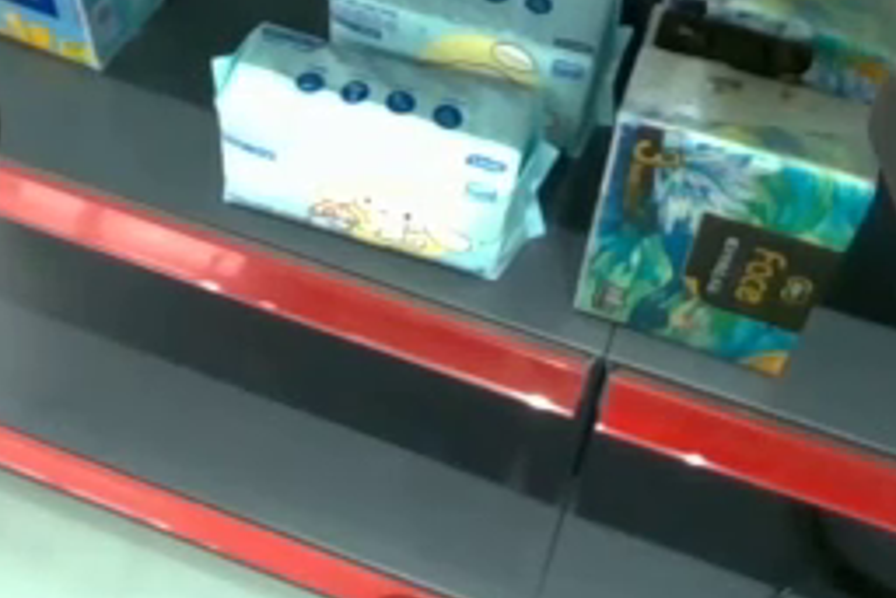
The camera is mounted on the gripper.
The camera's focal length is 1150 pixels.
1. From the middle of the image, which direction, right or left, should a sideways sweep go so that it meets the teal patterned box at pixel (743,166) on its way to the border?
[a] right [b] left
[a] right
2. Which way should the camera turn, left or right, for the teal patterned box at pixel (743,166) to leave the frame before whatever is at the centre of the current view does?
[a] left [b] right
[a] left
